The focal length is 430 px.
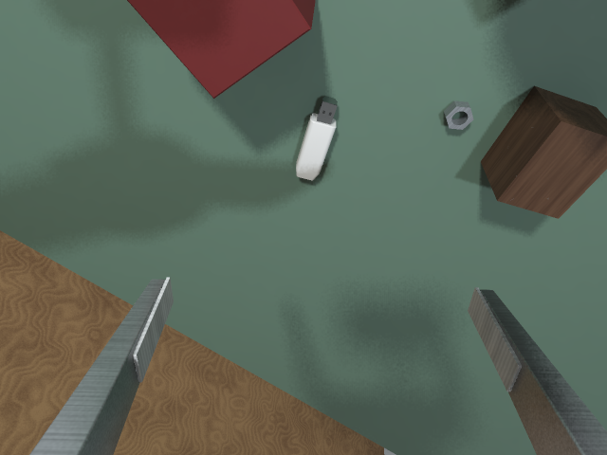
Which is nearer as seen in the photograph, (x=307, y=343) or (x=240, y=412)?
(x=307, y=343)

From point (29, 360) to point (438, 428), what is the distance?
43.6 centimetres

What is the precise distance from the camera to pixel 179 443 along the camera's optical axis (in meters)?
0.45

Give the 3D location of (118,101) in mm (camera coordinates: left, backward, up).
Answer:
(104, -241, 71)

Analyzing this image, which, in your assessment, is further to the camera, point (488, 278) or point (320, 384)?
point (320, 384)

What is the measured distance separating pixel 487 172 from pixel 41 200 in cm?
28.9

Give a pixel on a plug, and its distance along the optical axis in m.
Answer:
(317, 140), 0.238 m

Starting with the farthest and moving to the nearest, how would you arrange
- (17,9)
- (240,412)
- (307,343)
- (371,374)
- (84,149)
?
(240,412) > (371,374) > (307,343) > (84,149) > (17,9)

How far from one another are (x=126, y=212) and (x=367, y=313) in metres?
0.20

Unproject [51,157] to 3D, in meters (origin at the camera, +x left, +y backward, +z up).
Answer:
(0.159, -0.270, 0.044)

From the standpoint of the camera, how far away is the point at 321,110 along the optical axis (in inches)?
8.95

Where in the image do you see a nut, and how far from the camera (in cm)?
(461, 120), 23.2 cm

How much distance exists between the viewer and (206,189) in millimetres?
280

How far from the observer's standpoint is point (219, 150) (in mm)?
259

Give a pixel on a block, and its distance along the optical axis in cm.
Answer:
(547,154), 20.5 cm

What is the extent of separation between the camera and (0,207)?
30.2cm

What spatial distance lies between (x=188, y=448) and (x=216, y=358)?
11.1 centimetres

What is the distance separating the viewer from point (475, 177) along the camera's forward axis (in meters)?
0.26

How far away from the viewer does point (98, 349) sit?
434 mm

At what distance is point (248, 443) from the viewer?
51.8 cm
